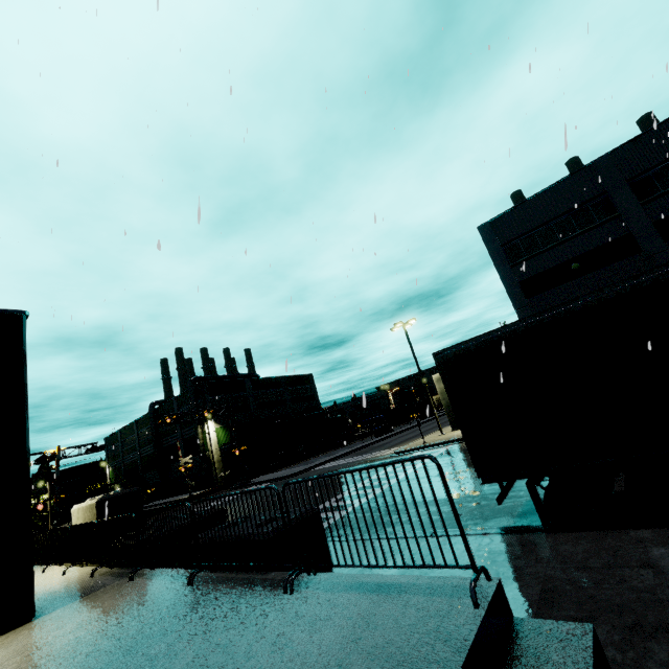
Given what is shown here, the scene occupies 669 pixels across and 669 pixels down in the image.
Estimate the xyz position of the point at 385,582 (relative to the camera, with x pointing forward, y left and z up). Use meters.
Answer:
(2.99, -0.45, -2.22)

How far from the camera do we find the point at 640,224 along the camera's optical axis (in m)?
21.2

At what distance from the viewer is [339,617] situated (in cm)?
266

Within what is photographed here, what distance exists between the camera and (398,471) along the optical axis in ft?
59.7

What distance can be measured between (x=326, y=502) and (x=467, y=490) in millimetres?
7338

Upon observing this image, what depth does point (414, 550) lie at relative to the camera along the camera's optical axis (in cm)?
702

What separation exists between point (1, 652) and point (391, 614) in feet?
16.6

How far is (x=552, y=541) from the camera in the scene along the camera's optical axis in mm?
5719

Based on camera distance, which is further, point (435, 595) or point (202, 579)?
point (202, 579)

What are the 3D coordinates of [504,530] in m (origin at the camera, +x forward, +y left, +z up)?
(6.64, -3.37, -3.89)

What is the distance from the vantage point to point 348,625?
2514mm

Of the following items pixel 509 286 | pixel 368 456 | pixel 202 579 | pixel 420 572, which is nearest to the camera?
pixel 202 579

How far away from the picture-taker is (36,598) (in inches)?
248

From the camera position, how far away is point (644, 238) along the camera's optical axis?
21047 millimetres

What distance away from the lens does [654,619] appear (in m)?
3.55

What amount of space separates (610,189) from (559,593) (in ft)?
88.1

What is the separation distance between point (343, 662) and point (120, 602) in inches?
165

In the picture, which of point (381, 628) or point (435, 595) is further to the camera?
point (435, 595)

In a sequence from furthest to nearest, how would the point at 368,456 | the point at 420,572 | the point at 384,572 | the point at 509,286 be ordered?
the point at 368,456 > the point at 509,286 > the point at 384,572 > the point at 420,572

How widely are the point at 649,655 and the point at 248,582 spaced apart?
4.08 m

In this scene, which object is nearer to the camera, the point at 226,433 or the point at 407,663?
the point at 407,663

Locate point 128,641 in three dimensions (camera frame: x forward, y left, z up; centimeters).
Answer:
(335, 207, -307)

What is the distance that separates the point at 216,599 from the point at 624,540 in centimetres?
593
